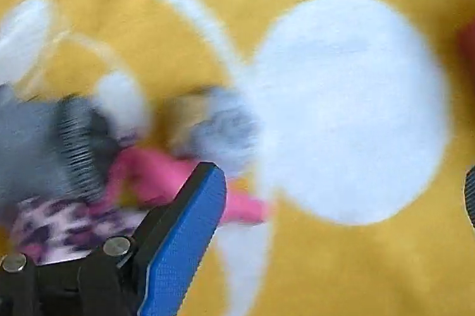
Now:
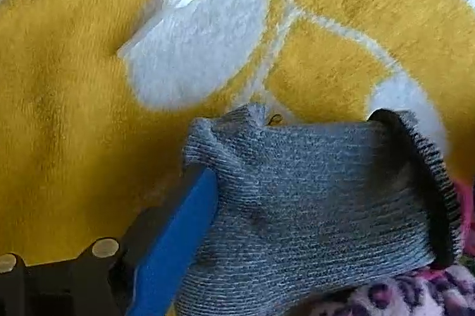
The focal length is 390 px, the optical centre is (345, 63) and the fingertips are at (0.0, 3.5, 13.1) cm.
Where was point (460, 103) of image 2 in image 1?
[164, 91]
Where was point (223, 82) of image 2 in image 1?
[21, 77]
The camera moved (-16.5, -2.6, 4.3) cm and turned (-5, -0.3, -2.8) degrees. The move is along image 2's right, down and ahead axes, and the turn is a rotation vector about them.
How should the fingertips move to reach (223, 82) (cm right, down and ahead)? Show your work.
In image 1: (21, 77)
Lens distortion: too large to triangulate
Estimated depth ~ 15.1 cm
Right of the camera ~ -4.9 cm
Down from the camera ~ 0.8 cm
Offset = (right, down, depth) - fingertips = (-4.9, 0.8, 15.1) - (0.0, 3.5, 13.1) = (-4.9, -2.7, 2.0) cm
Between the fingers? no
